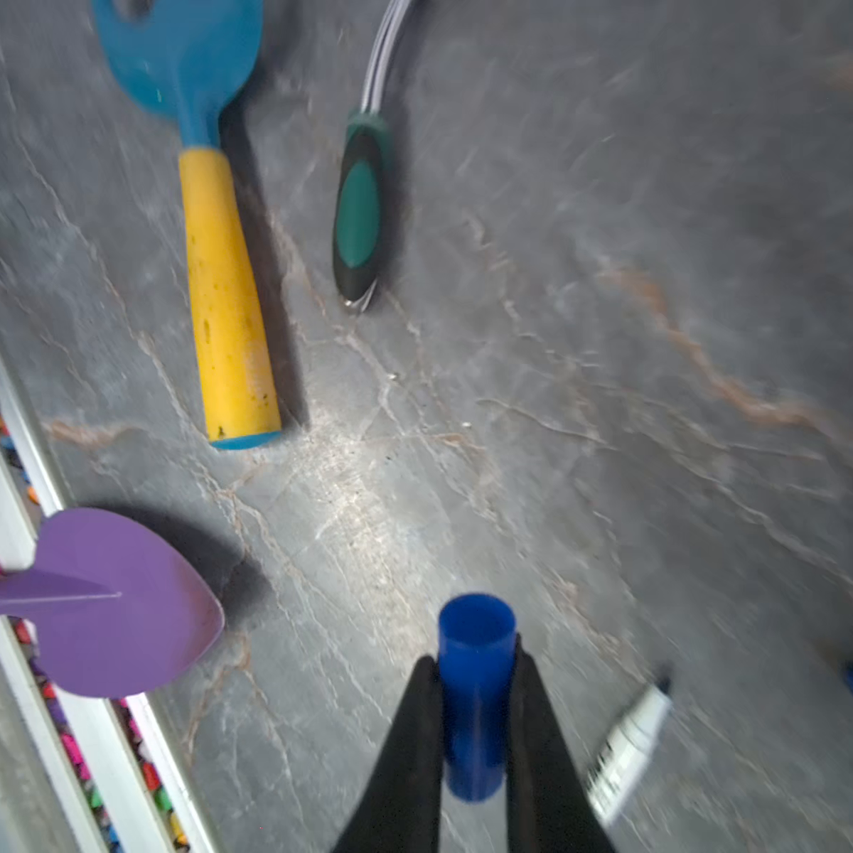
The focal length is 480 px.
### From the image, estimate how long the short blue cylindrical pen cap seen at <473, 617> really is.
3.8 cm

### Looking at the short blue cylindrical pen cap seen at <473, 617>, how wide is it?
1.1 cm

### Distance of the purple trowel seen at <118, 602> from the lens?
19.4 cm

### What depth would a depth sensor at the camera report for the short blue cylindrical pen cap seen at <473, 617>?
8.0 cm

